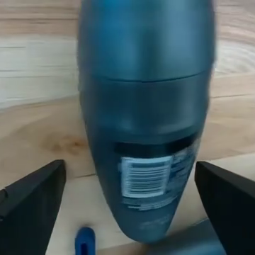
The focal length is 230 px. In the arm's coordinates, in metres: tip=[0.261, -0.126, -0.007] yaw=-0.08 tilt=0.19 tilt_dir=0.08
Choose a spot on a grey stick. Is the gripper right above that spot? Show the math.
Grey stick: pixel (144, 106)
Going straight down, the gripper lands at: (130, 169)
Gap right in the picture ≈ -0.004 m
Gap up in the picture ≈ 0.037 m
Picture right, in the arm's axes = (cos(yaw), sin(yaw)) = (cos(-0.08), sin(-0.08)) = (0.997, -0.080)
Picture up, in the arm's axes = (-sin(yaw), cos(yaw)) = (0.080, 0.997)
Move = gap right × picture right + gap up × picture up = -0.004 × (0.997, -0.080) + 0.037 × (0.080, 0.997) = (-0.001, 0.037) m
Goal = tip + move = (0.261, -0.126) + (-0.001, 0.037) = (0.260, -0.089) m
Length of the move = √((-0.001)² + 0.037²) = 0.037 m
Lined up (within 0.02 m)? 0.037 ≥ 0.02, so no
